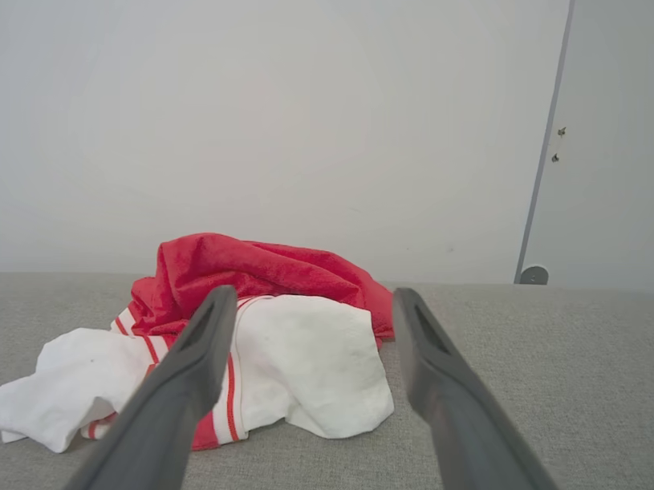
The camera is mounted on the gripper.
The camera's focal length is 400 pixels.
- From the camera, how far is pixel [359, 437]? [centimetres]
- 25.1 cm
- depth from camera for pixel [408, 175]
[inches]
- 22.5 in
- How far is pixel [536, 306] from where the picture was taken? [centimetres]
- 38.5 cm
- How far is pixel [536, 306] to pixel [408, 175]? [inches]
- 10.1 in
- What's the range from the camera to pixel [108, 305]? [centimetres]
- 39.5 cm
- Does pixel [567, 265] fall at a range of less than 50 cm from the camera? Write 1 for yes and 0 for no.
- 0
